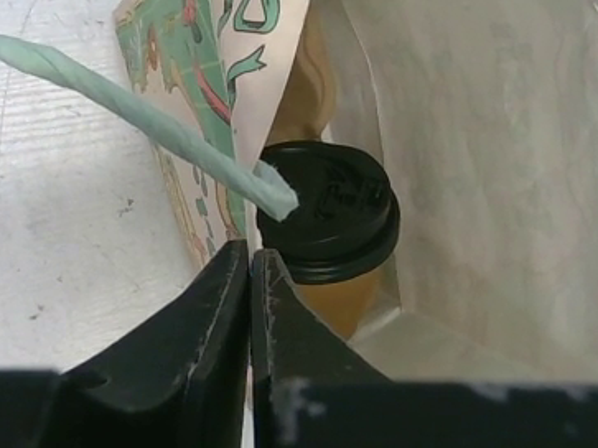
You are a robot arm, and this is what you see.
which farther the surface at (562, 364) or the surface at (163, 238): The surface at (163, 238).
which farther the surface at (157, 366) or the surface at (381, 70): The surface at (381, 70).
which farther the surface at (210, 369) or the surface at (94, 228): The surface at (94, 228).
3D dist the surface at (94, 228) to the surface at (381, 70): 0.184 metres.
the surface at (101, 267) distance to camera: 0.374 metres.
the surface at (157, 366) ↔ the surface at (562, 364) distance: 0.222 metres.
the surface at (210, 369)–the surface at (163, 238) distance: 0.312 metres.
